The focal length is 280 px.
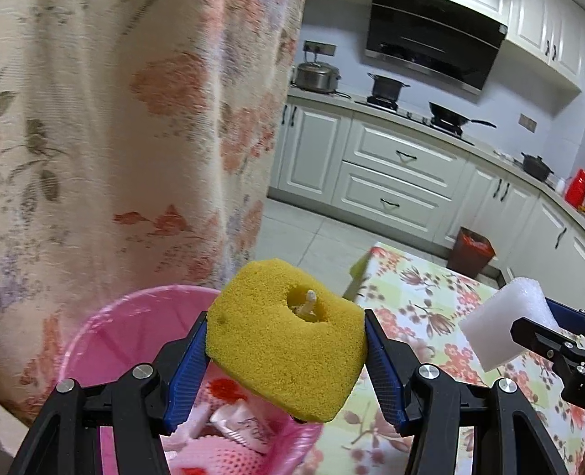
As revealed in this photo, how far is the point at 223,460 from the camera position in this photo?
0.20 m

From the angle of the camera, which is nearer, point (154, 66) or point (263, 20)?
point (154, 66)

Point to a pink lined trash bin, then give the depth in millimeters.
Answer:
(123, 334), 260 millimeters

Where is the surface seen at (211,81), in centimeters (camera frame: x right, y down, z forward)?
(-8.5, -16.6, 25.9)

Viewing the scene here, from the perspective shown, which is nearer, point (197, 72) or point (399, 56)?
point (197, 72)

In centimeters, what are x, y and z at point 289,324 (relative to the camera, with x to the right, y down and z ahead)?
(-0.1, 3.3, 10.5)

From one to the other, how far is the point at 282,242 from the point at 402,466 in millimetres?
1406

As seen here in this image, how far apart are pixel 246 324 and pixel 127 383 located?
5.2 cm

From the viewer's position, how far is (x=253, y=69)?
37.1 centimetres

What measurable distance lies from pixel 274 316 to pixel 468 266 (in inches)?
68.67

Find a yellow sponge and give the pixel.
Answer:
(283, 338)

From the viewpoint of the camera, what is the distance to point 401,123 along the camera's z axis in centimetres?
142.6

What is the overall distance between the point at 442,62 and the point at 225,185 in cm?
191.3

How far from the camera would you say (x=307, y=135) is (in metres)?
1.67

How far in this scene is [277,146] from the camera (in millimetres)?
1766

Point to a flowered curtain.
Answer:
(82, 128)

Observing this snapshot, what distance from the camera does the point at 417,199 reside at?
1.61 m

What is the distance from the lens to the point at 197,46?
0.21m

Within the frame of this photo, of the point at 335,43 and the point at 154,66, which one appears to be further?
the point at 335,43

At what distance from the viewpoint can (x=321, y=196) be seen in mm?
1833
